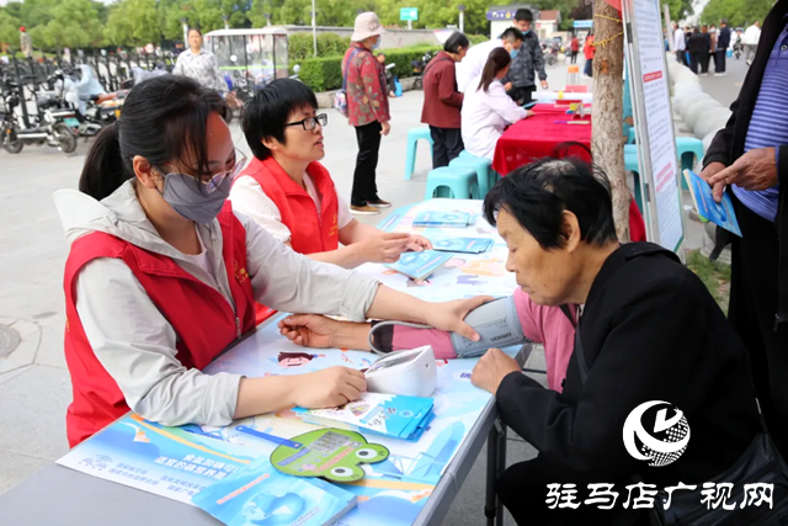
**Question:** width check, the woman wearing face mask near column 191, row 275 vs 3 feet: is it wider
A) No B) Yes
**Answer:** A

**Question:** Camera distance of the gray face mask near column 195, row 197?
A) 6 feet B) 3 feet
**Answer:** A

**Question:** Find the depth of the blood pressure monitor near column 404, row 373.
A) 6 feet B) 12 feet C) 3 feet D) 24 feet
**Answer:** A

